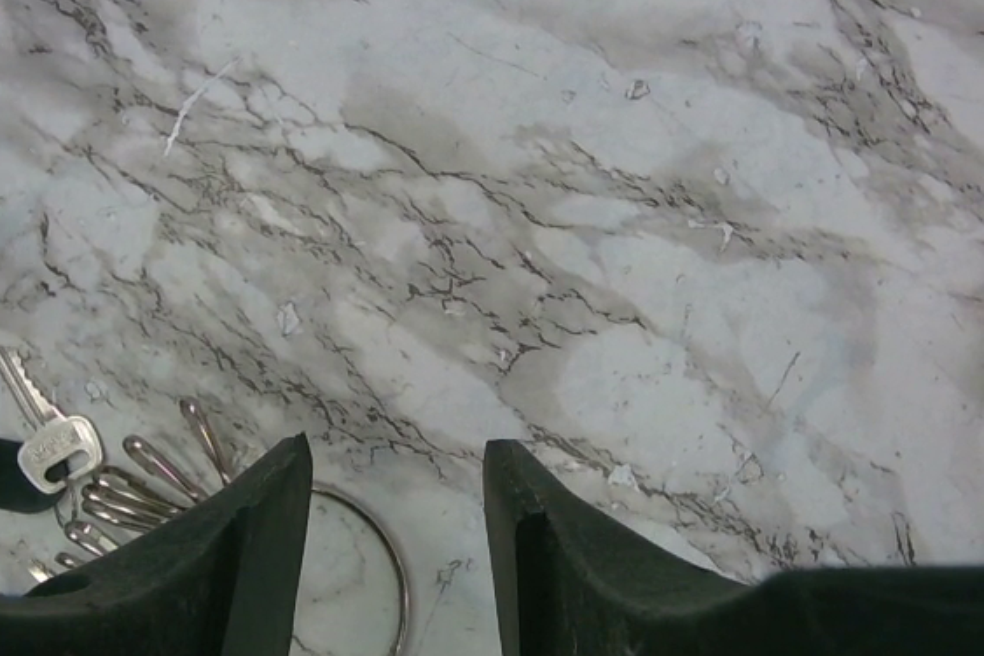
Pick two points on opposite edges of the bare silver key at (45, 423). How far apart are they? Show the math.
Actual span ≈ 4.9 cm
Opposite edges: (8, 350), (73, 478)
Span in the image = √((73 - 8)² + (478 - 350)²) = 144 px
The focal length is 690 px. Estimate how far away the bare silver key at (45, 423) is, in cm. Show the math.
Distance from the camera = focal length × actual span / span in the image = 690 × 4.9 / 144 = 23.5 cm
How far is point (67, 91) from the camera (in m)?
0.237
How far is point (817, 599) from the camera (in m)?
0.033
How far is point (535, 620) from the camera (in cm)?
8.6
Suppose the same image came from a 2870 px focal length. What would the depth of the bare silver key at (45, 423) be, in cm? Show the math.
Distance from the camera = focal length × actual span / span in the image = 2870 × 4.9 / 144 = 97.7 cm
